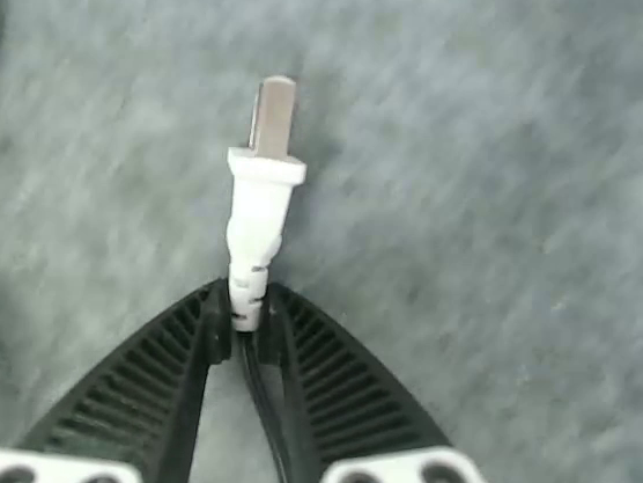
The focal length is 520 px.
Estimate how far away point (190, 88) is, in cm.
12.9
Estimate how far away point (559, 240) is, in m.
0.127
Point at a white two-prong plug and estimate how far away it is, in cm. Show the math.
Pixel: (256, 205)
Endpoints: (263, 296), (269, 76)
Span in the image = √((269 - 263)² + (296 - 76)²) = 220 px
Actual span ≈ 4.9 cm
Distance from the camera = focal length × actual span / span in the image = 520 × 4.9 / 220 = 11.6 cm
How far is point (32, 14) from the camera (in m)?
0.131
